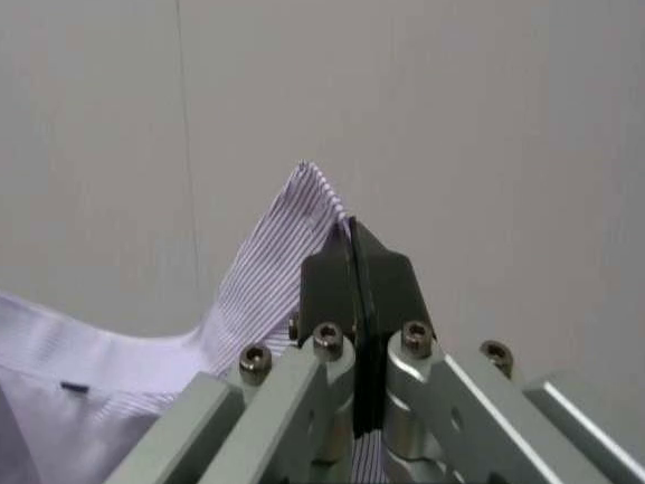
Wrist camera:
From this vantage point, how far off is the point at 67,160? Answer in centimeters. Depth: 55.6 centimeters.
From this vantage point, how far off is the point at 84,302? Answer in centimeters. Depth: 61.7 centimeters.
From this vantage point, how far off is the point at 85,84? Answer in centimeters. Depth: 51.7 centimeters.
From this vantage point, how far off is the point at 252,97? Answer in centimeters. Depth: 46.5 centimeters.
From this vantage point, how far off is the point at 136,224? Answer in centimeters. Depth: 55.3 centimeters.
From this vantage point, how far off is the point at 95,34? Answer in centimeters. Depth: 49.5 centimeters.
